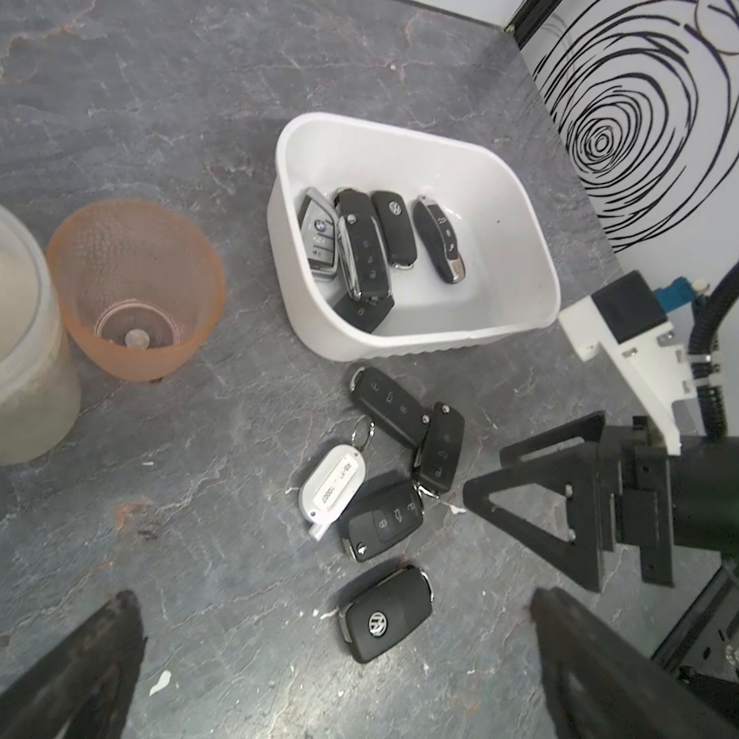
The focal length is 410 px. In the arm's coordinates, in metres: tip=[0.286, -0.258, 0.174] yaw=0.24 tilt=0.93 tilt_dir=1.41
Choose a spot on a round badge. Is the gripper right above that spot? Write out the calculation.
Round badge: at (377, 626)
Spot straight below the gripper: (199, 567)
Gap right in the picture ≈ 0.105 m
Gap up in the picture ≈ -0.033 m
Picture right, in the arm's axes = (cos(yaw), sin(yaw)) = (cos(0.24), sin(0.24)) = (0.971, 0.238)
Picture up, in the arm's axes = (-sin(yaw), cos(yaw)) = (-0.238, 0.971)
Move = gap right × picture right + gap up × picture up = 0.105 × (0.971, 0.238) + (-0.033) × (-0.238, 0.971) = (0.110, -0.007) m
New position = tip + move = (0.286, -0.258) + (0.110, -0.007) = (0.396, -0.265) m
Distance to move = √(0.110² + (-0.007)²) = 0.110 m
Lined up (within 0.02 m)? 0.110 ≥ 0.02, so no
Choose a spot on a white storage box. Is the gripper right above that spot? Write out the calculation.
White storage box: at (421, 340)
Spot straight below the gripper: (199, 567)
Gap right in the picture ≈ 0.113 m
Gap up in the picture ≈ 0.127 m
Picture right, in the arm's axes = (cos(yaw), sin(yaw)) = (cos(0.24), sin(0.24)) = (0.971, 0.238)
Picture up, in the arm's axes = (-sin(yaw), cos(yaw)) = (-0.238, 0.971)
Move = gap right × picture right + gap up × picture up = 0.113 × (0.971, 0.238) + 0.127 × (-0.238, 0.971) = (0.079, 0.150) m
New position = tip + move = (0.286, -0.258) + (0.079, 0.150) = (0.365, -0.108) m
Distance to move = √(0.079² + 0.150²) = 0.170 m
Lined up (within 0.02 m)? 0.170 ≥ 0.02, so no
